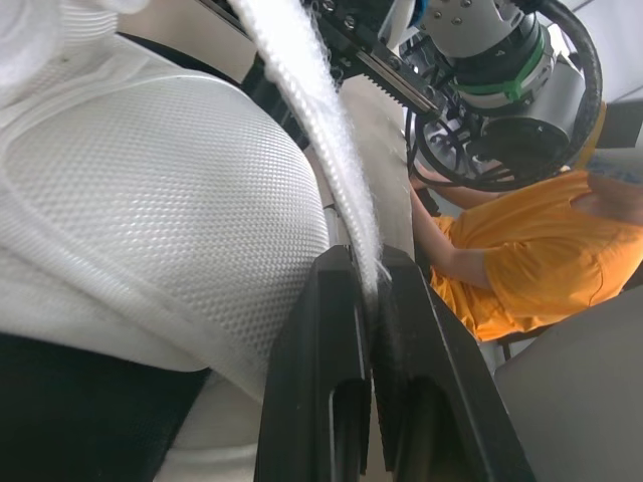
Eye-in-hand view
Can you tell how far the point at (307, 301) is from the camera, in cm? It's 6.7 centimetres away.
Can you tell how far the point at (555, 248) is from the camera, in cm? It's 77.5 centimetres away.
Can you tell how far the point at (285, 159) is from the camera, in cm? It's 10.9 centimetres away.
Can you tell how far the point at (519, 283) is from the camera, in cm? It's 78.8 centimetres away.
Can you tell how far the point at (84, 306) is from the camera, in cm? It's 7.2 centimetres away.
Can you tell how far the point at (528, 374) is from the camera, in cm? It's 28.7 centimetres away.
